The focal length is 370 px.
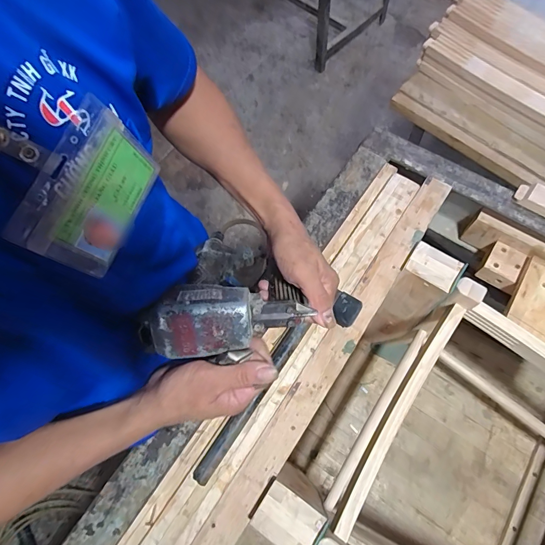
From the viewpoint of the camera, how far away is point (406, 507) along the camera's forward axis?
83.3cm

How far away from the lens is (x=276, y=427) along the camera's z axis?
0.522 m

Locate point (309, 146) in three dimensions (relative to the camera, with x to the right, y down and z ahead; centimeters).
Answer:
(17.6, -59.2, 173.7)

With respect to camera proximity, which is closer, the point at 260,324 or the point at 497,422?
the point at 260,324

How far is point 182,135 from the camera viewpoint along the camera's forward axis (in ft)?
1.399

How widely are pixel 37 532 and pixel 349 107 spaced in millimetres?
2096

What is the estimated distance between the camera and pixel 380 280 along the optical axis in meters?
0.598

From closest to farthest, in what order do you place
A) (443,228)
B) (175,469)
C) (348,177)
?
1. (175,469)
2. (348,177)
3. (443,228)

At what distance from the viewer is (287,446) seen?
0.509m

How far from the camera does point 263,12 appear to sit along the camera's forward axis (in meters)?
2.128

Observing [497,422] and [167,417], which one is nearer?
[167,417]

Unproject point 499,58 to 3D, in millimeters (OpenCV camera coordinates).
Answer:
(483, -455, 774)

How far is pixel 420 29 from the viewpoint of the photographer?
2.060m

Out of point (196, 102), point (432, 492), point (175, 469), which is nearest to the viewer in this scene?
point (196, 102)

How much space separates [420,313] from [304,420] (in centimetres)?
30.3

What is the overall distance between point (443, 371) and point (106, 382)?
0.868m

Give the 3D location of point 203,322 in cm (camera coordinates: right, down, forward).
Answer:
(-6.4, 4.8, 34.6)

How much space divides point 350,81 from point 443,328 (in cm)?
170.8

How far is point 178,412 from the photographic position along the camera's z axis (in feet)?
1.143

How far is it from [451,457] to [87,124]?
0.997m

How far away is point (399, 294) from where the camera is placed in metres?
0.666

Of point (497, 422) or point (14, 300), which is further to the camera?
point (497, 422)

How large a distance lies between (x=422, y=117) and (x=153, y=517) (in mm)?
906
